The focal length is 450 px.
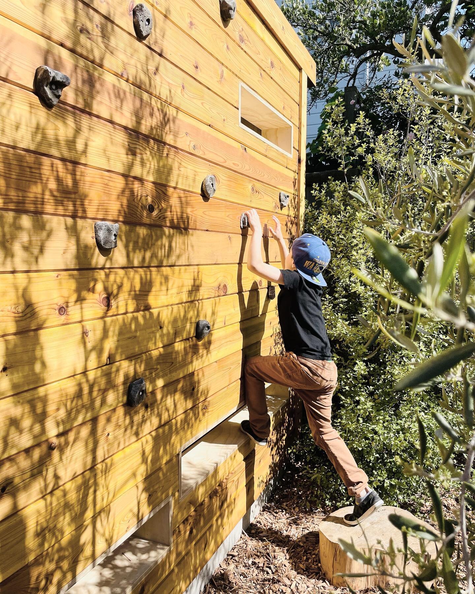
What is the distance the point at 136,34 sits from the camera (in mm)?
2068

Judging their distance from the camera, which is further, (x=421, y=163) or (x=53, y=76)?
(x=421, y=163)

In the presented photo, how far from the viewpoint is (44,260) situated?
161 centimetres

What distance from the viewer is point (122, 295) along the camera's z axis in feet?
6.66

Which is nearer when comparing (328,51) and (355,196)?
(355,196)

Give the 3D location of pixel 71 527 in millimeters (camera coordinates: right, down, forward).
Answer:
(-646, 895, 1766)

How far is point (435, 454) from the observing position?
3766 millimetres

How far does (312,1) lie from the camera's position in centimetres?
1142

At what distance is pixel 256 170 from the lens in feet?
11.6

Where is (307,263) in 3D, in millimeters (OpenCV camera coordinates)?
(528, -249, 3424)

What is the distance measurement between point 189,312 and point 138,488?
96 centimetres

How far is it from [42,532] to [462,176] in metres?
1.94

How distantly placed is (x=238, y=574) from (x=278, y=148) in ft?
11.1

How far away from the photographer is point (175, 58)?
238 centimetres

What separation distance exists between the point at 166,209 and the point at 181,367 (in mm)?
866

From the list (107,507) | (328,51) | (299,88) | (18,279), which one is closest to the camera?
(18,279)

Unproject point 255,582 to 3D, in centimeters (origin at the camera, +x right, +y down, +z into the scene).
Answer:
(12, 196, 312)

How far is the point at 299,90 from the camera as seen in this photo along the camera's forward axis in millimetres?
4543

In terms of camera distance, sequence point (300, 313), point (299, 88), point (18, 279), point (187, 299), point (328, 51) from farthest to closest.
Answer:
point (328, 51), point (299, 88), point (300, 313), point (187, 299), point (18, 279)

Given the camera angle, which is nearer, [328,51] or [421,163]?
[421,163]

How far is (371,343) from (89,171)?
129cm

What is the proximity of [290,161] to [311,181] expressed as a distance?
132 inches

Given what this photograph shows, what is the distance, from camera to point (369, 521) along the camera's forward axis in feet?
10.9
